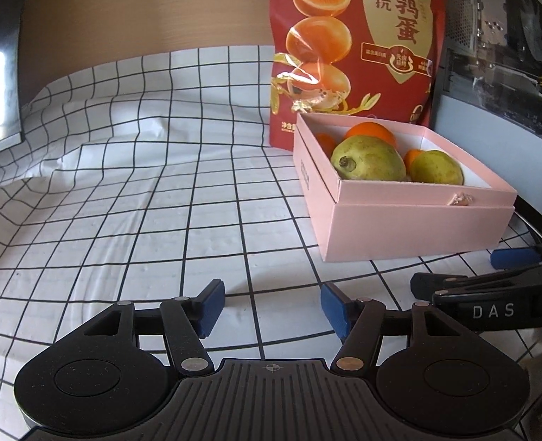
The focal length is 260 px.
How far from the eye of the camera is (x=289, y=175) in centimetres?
31.3

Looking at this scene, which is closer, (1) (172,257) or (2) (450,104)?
(1) (172,257)

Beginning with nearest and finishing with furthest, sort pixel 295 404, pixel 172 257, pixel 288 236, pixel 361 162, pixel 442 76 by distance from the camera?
pixel 295 404 → pixel 361 162 → pixel 172 257 → pixel 288 236 → pixel 442 76

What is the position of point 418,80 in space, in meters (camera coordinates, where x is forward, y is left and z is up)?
(0.290, -0.208, 0.198)

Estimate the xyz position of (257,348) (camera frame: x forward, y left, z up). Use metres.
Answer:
(0.135, 0.007, -0.072)

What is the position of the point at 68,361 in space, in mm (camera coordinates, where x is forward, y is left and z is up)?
(47, 55, -38)

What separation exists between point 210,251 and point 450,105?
1.351 feet

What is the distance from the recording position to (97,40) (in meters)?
0.286

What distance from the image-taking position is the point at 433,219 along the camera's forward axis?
6.78 inches

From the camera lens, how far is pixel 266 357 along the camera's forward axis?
131 millimetres

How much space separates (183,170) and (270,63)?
222mm

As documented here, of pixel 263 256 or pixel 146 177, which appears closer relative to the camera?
pixel 263 256

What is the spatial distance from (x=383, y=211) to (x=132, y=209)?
236mm

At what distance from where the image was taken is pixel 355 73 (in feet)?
0.967

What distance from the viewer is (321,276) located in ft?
0.595

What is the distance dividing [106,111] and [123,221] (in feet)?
0.677

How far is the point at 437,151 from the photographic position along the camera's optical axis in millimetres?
245

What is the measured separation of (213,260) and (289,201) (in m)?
0.106

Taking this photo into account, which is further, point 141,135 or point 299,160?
point 141,135

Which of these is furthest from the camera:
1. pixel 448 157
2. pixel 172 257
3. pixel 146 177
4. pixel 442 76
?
pixel 442 76

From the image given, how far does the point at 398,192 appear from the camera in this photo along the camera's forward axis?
0.160 m

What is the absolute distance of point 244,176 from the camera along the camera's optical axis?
1.015 ft

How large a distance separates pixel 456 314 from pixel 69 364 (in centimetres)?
15.8
